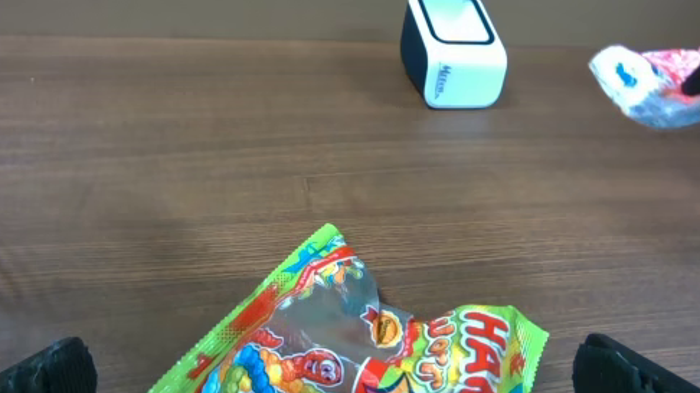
Where is the gummy-worm bag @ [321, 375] left-right relative to the gripper fingers, and how far? Tell me briefly. -> It's 0.006 metres left.
Looking at the image, does the white barcode scanner @ [452, 51] sit to the right of the end effector? -> yes
Teleop check — nudging the hand 0.9 metres forward, would it still be short of the white barcode scanner @ [452, 51]? -> no
In the direction the gripper is pointing, how far off is the gummy-worm bag? Tell me briefly. -> 0.075 metres.
